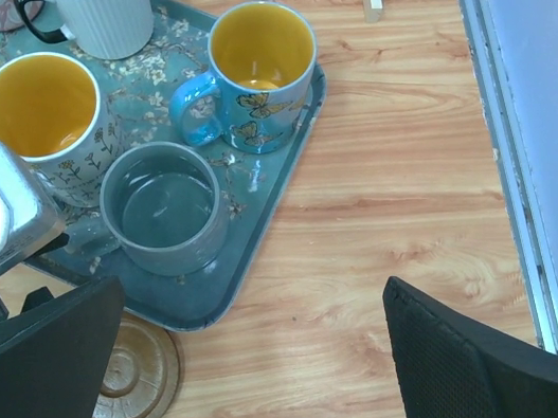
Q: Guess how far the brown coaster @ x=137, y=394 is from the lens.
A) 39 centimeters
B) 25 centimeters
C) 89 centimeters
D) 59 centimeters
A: A)
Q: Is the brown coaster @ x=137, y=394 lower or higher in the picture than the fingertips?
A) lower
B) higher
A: A)
